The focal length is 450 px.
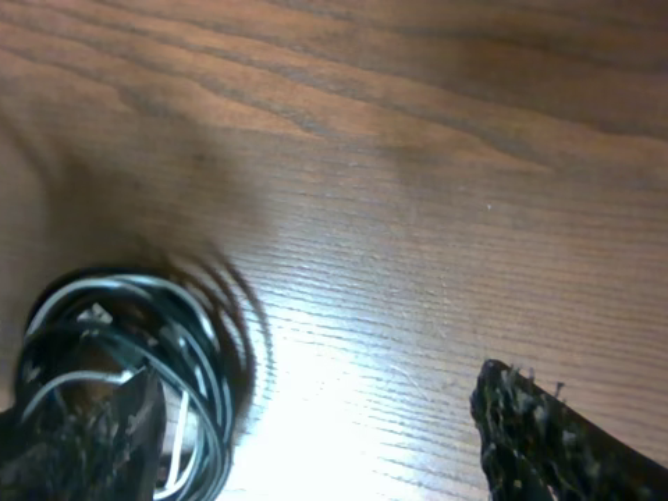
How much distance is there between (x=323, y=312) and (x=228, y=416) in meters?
0.070

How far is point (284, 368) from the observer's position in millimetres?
228

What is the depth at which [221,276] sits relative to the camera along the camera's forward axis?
226 millimetres

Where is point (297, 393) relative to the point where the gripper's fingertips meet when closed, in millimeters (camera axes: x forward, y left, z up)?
(134, 13, -38)

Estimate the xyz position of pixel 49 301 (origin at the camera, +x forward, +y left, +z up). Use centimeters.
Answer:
(22.3, 14.6, -2.6)

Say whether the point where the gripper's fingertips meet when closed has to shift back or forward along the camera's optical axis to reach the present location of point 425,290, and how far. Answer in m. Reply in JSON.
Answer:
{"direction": "forward", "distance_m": 0.120}

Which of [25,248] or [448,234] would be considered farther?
[25,248]

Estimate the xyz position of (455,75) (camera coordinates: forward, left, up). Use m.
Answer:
(0.201, -0.053, 0.077)

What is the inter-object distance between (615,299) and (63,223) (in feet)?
0.897

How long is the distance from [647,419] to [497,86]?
163 millimetres

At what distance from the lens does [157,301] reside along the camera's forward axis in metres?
0.212

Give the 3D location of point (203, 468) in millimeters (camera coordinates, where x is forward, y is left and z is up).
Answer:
(219, 64, -108)

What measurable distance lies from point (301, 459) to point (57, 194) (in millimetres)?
190

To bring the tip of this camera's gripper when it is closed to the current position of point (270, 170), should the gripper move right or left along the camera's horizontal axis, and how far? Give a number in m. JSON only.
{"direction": "left", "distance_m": 0.025}

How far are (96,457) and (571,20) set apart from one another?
0.226 m

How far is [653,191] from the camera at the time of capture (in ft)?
0.648

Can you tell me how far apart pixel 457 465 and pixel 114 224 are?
0.693ft

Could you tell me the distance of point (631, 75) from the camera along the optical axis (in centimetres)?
19.3

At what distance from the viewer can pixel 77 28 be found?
219 mm

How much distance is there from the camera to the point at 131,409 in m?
0.085

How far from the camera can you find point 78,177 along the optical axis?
0.229 meters

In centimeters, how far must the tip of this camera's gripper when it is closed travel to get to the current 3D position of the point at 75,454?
4.5

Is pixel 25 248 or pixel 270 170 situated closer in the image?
pixel 270 170

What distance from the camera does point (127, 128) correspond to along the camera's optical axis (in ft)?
0.730

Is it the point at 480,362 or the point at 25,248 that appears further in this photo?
the point at 25,248
